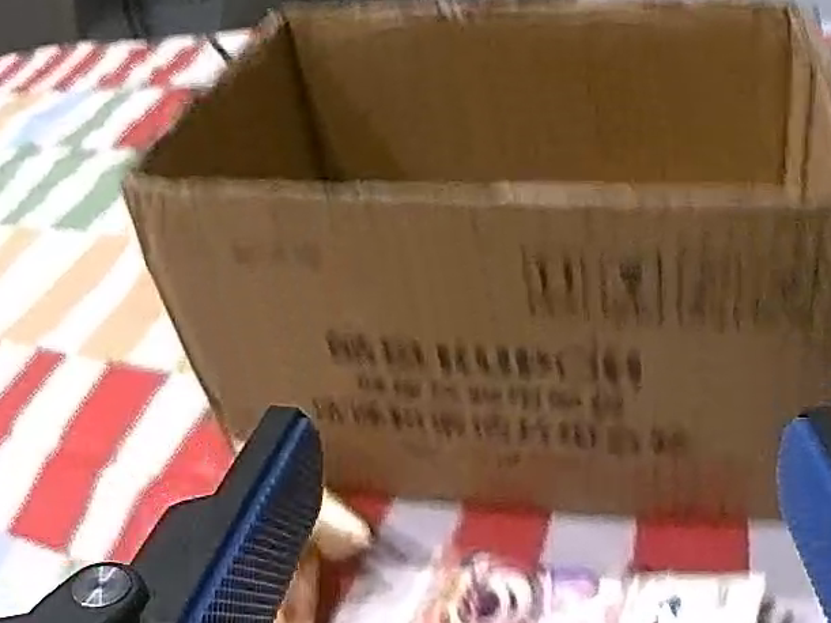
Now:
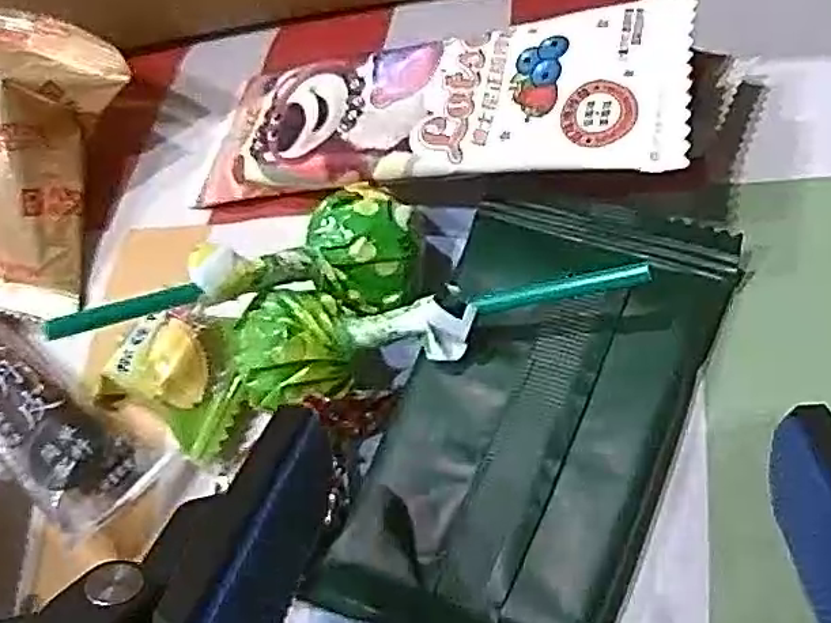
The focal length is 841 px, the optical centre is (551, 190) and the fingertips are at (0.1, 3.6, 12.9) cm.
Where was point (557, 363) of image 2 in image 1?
out of view
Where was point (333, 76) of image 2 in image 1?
[520, 578]
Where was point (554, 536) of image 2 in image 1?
out of view
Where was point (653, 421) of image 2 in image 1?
out of view
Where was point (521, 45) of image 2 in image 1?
[652, 595]
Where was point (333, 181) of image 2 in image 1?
out of view
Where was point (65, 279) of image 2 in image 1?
out of view
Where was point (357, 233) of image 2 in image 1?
out of view
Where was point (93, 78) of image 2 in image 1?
[342, 537]
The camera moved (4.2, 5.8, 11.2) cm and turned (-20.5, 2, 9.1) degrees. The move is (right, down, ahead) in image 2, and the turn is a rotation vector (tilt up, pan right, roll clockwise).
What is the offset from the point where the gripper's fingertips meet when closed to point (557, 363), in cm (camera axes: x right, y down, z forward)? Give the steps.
In image 1: out of view, so can't triangulate
Depth ~ 14.0 cm
Right of the camera = (x - centre x) * depth / focal length = (557 - 551) * 14.0 / 841 = 0.1 cm
Down from the camera = (y - centre y) * depth / focal length = (363 - 190) * 14.0 / 841 = 2.9 cm
From the fingertips = (right, down, depth) - fingertips = (0.1, 2.9, 14.0) - (0.1, 3.6, 12.9) = (0.0, -0.7, 1.1) cm
If I closed now, would that point be between the fingertips? maybe
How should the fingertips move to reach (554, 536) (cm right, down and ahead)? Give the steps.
In image 1: out of view, so can't triangulate
Depth ~ 12.5 cm
Right of the camera ~ 0.0 cm
Down from the camera ~ 5.5 cm
From the fingertips = (right, down, depth) - fingertips = (0.0, 5.5, 12.5) - (0.1, 3.6, 12.9) = (-0.1, 1.9, -0.4) cm
If I closed now, would that point be between the fingertips? maybe
